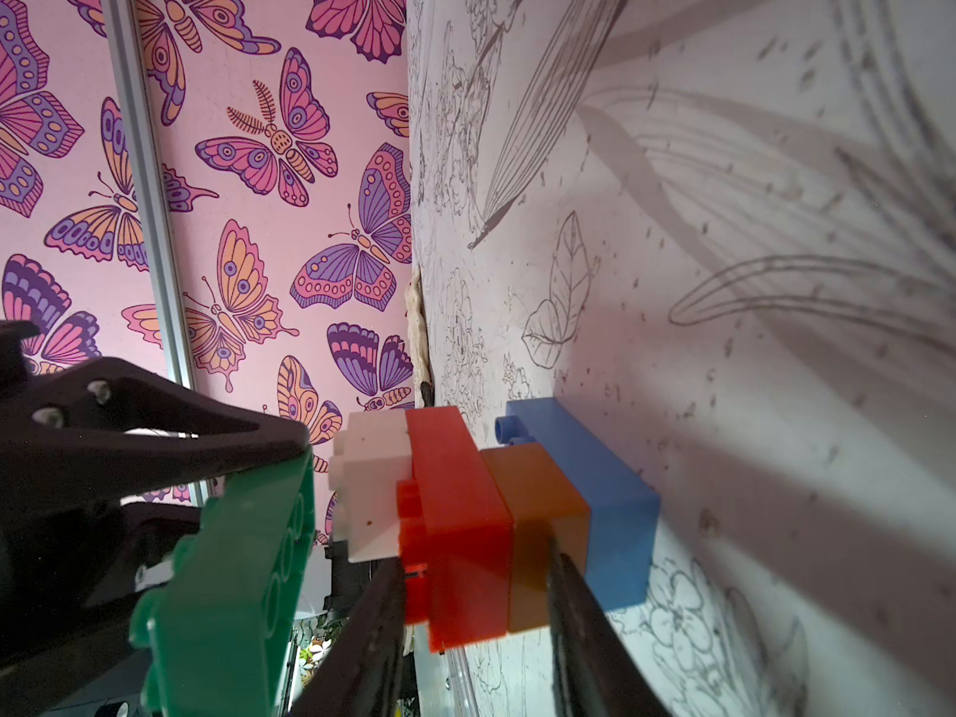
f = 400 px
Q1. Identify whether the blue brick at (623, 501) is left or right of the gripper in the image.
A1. The blue brick at (623, 501)? right.

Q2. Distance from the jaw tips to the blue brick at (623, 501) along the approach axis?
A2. Around 1.1cm forward.

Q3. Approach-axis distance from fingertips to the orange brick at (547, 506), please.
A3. Roughly 0.9cm ahead of the tips.

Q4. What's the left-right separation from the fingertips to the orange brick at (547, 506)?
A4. 1.7cm to the right or so.

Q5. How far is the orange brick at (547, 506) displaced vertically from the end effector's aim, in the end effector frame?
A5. Moving 1.3cm up aligns it.

